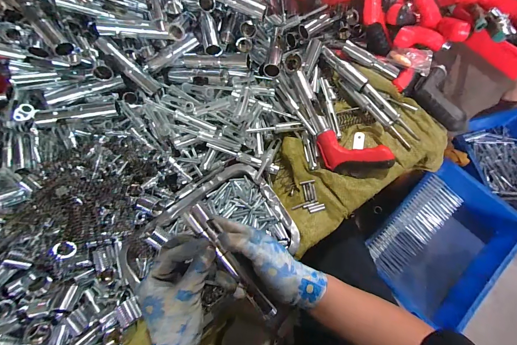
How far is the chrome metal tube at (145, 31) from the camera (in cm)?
46.3
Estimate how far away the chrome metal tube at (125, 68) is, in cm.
48.3
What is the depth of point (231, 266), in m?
0.333
